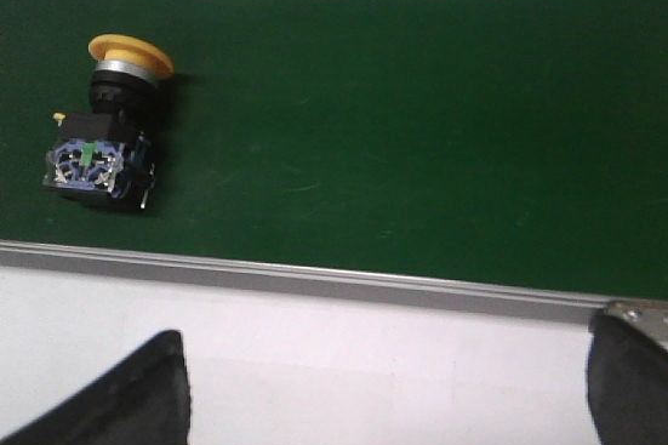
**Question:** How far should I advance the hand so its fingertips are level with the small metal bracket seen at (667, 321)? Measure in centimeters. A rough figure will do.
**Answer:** Around 11 cm forward.

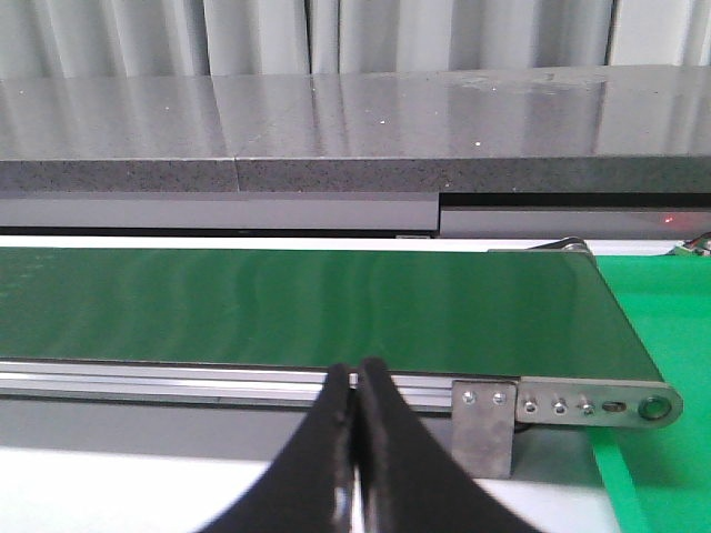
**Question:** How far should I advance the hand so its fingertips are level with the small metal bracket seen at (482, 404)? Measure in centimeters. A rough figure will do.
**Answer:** Around 15 cm forward.

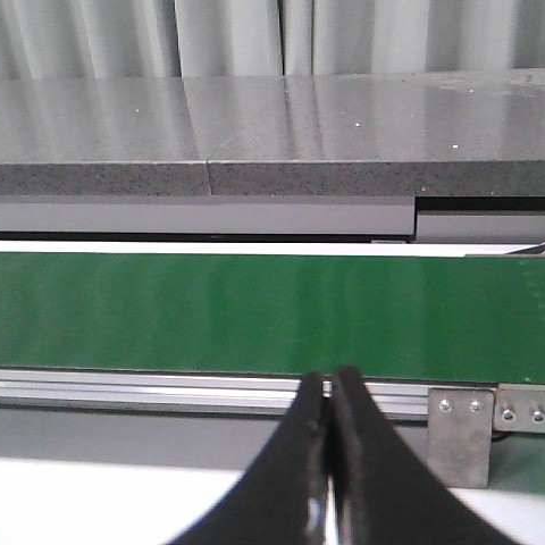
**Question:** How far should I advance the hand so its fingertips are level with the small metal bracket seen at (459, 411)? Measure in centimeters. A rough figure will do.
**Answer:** Around 15 cm forward.

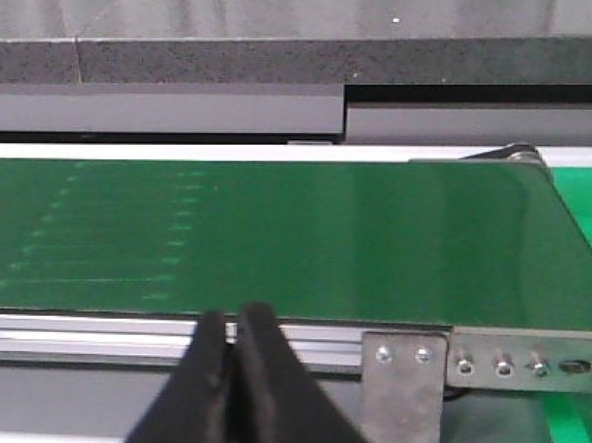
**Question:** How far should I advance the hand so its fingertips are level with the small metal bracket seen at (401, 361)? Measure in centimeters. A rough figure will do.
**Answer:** Around 15 cm forward.

